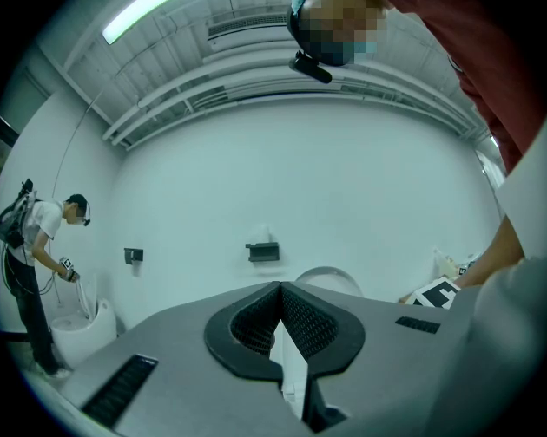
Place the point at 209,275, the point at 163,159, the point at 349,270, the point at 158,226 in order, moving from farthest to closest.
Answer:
1. the point at 163,159
2. the point at 158,226
3. the point at 209,275
4. the point at 349,270

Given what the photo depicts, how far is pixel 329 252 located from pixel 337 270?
0.20 metres

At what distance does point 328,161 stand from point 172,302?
1.47 meters

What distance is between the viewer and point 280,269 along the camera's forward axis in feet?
2.27

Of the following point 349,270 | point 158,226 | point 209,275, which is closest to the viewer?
point 349,270

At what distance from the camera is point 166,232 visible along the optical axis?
822 millimetres

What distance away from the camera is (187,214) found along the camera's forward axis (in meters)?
0.84

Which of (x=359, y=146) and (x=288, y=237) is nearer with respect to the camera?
(x=288, y=237)

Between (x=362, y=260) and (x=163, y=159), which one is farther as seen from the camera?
(x=163, y=159)

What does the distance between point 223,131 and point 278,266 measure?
1.24 meters

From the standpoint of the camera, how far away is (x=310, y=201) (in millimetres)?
781

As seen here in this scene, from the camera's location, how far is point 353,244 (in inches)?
26.85

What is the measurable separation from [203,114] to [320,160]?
1.37 metres

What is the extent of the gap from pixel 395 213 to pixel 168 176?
6.015ft

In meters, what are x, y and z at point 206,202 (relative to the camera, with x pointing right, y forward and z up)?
(-0.464, 0.850, 0.110)

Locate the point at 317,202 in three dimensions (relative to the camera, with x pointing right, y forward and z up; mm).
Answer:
(268, 775, 99)

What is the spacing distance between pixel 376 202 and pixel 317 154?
53.4 centimetres

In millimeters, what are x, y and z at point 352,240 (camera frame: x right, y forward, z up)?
(462, 688, -130)

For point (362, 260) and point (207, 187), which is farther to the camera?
point (207, 187)

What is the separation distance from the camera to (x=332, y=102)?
3.494 ft

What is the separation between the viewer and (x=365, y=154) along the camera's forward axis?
0.85 meters

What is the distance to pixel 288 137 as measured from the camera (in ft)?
3.11

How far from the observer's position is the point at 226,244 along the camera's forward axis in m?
0.76
